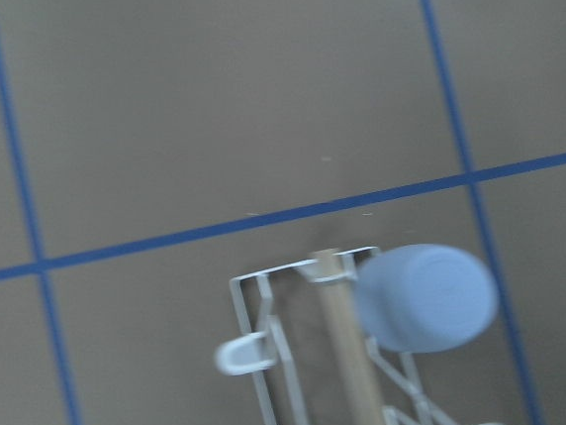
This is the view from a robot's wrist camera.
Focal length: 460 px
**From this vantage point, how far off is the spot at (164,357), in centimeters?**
Approximately 41.1 centimeters.

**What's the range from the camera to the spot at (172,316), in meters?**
Approximately 0.414 meters.

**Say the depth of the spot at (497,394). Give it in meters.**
Approximately 0.412 meters.

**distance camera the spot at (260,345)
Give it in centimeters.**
Approximately 25.7 centimeters.

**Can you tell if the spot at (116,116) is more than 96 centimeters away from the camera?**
Nope.

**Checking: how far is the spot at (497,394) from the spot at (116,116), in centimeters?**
Approximately 42.9 centimeters.

